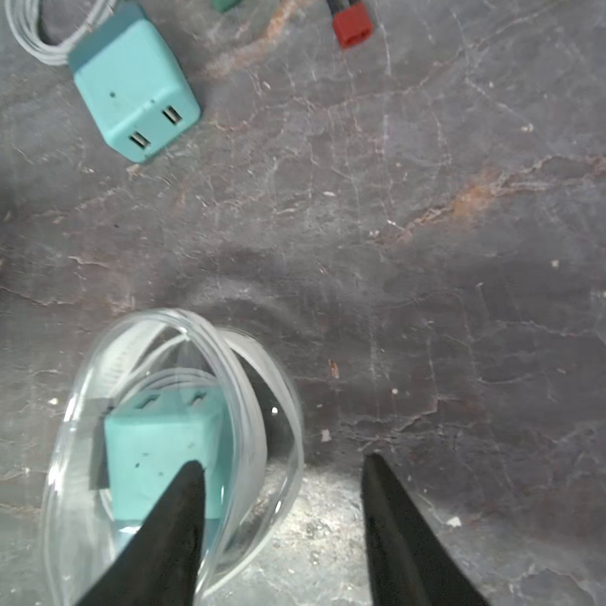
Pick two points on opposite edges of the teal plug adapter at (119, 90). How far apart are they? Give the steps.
True size: about 4.1 cm
Edges: (89, 110), (173, 55)
Apparent size = sqrt((173 - 89)^2 + (110 - 55)^2) = 100 px
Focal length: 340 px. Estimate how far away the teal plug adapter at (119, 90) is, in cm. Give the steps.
Depth = focal length * true size / apparent size = 340 * 4.1 / 100 = 13.9 cm
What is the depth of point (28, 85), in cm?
18.6
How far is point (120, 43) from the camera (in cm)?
14.1
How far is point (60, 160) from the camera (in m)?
0.177
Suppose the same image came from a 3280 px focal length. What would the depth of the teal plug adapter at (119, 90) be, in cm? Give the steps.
Depth = focal length * true size / apparent size = 3280 * 4.1 / 100 = 134.5 cm
